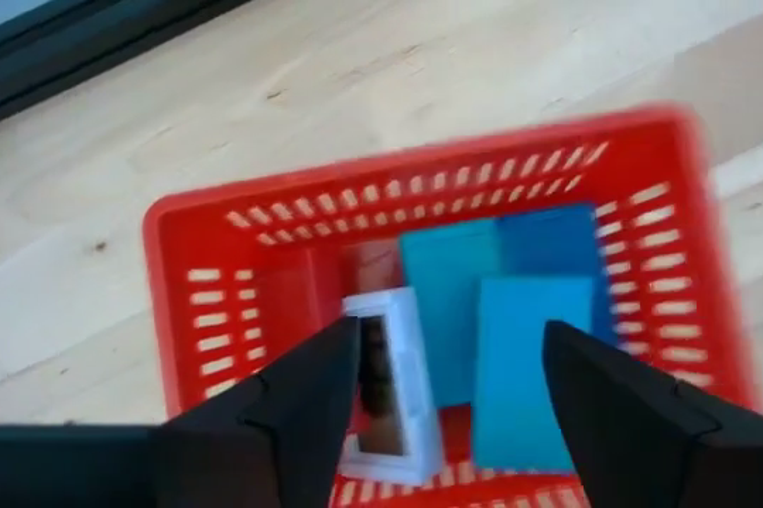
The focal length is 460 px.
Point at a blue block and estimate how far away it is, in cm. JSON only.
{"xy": [517, 436], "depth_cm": 14.3}
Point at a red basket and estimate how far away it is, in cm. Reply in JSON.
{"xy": [266, 246], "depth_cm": 16.5}
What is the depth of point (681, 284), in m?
0.14
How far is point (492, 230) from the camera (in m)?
0.16
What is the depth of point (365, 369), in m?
0.15
